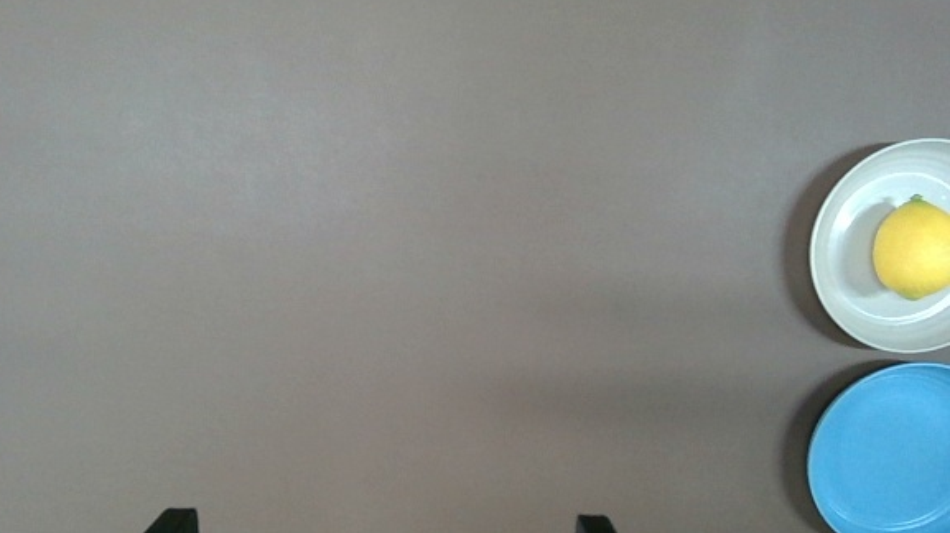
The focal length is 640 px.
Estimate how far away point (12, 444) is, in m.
0.658
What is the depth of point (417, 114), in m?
0.604
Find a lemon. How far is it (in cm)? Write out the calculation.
Pixel: (912, 249)
Endpoints: (910, 199), (910, 298)
Apparent size = 298 − 199 = 99 px
Physical size ≈ 8.9 cm
Depth = focal length × physical size ÷ apparent size = 640 × 8.9 ÷ 99 = 57.5 cm
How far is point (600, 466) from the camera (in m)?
0.647
